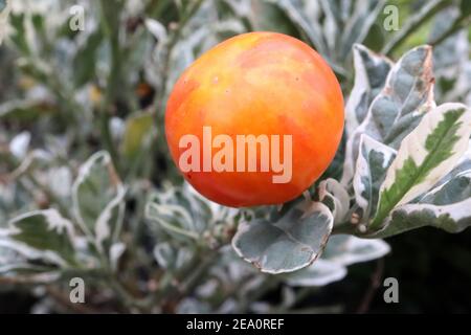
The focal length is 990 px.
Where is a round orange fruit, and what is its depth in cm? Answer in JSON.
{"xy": [255, 120], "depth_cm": 8.8}
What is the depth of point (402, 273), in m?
0.186
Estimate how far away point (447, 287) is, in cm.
18.6
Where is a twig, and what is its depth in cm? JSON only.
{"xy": [372, 287], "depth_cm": 14.7}
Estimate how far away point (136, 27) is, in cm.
15.2
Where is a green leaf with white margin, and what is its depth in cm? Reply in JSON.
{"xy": [396, 105], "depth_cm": 10.5}
